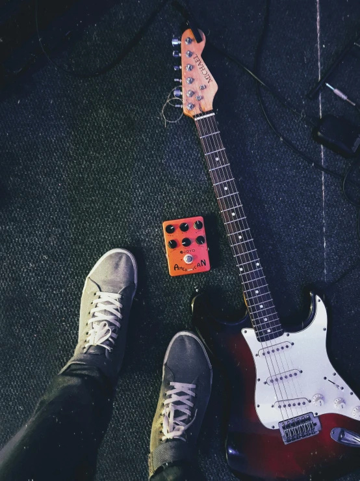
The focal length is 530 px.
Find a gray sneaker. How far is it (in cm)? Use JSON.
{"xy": [106, 312], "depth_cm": 114.8}
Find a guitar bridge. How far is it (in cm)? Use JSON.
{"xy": [299, 427], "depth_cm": 110.2}
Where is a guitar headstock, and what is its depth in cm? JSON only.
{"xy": [195, 76], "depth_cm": 104.0}
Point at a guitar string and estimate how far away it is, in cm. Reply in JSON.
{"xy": [219, 201], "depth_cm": 109.6}
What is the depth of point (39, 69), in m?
1.156
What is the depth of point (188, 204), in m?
1.173
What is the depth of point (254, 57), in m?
1.164
